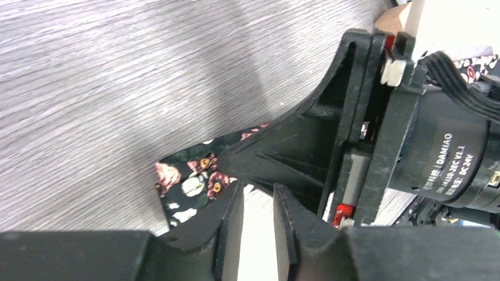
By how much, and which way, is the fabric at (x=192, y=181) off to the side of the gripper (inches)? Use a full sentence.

Measured left/right from the fingertips, the fabric at (x=192, y=181) sits 1.6 in left.

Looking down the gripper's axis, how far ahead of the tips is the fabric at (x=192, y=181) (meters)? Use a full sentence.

Measured along the approach axis, the fingertips are short of the fabric at (x=192, y=181) by 0.015 m.

